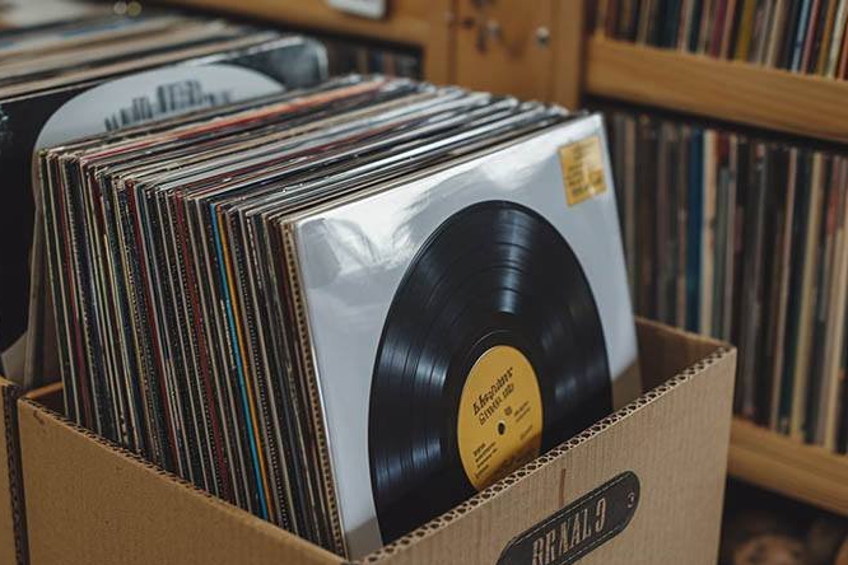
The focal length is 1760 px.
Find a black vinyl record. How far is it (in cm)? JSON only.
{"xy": [460, 328], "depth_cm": 120.0}
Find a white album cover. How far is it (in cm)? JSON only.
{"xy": [388, 248], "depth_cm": 114.2}
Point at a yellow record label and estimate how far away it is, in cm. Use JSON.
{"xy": [499, 415], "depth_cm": 123.2}
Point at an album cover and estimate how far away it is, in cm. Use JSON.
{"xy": [402, 307], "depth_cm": 115.5}
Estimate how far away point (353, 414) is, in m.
1.125
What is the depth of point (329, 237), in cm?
110.2
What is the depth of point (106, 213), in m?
1.177
